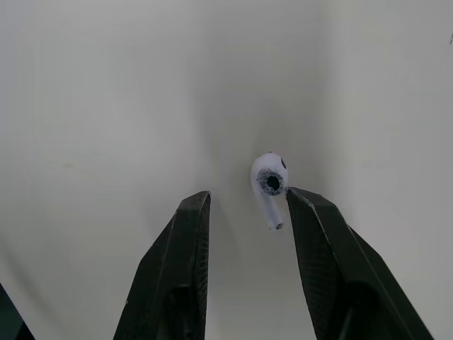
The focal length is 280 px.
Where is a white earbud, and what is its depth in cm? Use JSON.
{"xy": [270, 171], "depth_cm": 9.7}
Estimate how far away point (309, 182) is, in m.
0.106
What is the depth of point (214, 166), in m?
0.105
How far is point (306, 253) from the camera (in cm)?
7.9
